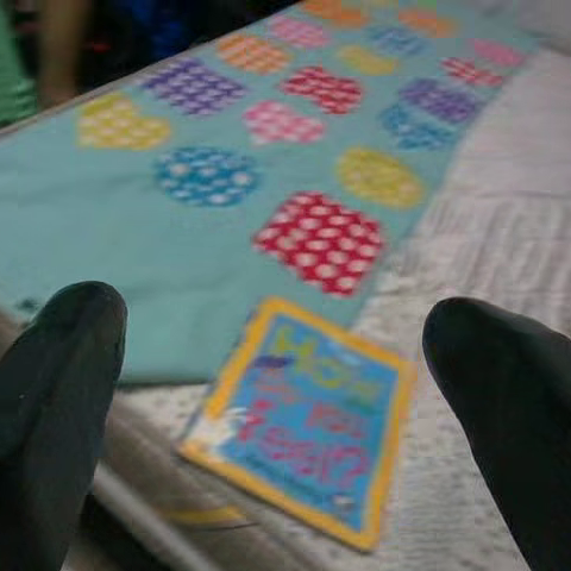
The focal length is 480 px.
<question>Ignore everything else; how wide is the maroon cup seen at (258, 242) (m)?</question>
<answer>I can't tell, because I don't see any maroon cup.</answer>
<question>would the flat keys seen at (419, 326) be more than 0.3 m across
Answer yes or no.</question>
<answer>No flat keys in view, so I can't say.</answer>
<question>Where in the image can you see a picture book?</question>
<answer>(309, 416)</answer>
